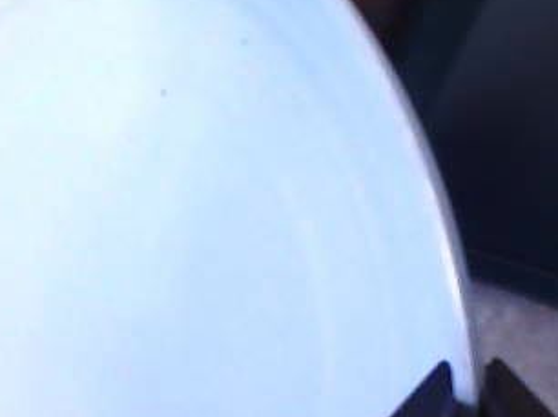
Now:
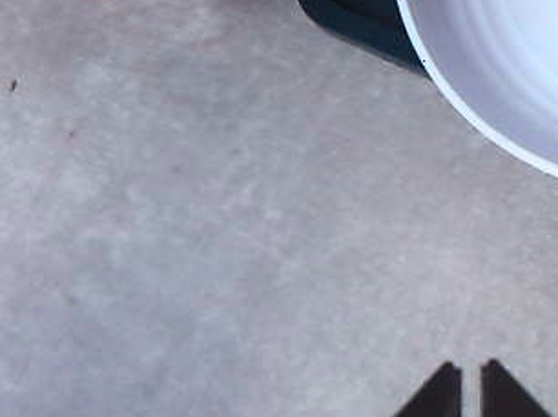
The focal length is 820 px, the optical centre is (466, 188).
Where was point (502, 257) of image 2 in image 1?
out of view
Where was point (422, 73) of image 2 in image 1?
hidden
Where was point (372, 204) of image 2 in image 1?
hidden
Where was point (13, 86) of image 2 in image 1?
hidden
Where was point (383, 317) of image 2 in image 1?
out of view
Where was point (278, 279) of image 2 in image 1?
out of view
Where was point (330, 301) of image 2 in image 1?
out of view
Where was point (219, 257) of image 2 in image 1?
out of view
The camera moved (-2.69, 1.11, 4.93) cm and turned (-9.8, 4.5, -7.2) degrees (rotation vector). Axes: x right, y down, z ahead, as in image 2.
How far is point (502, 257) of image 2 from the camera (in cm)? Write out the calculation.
Same point in image 1: out of view, so can't triangulate
Depth ≈ 27.2 cm
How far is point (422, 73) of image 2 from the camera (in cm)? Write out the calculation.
Same point in image 1: hidden, so can't triangulate
Depth ≈ 29.6 cm
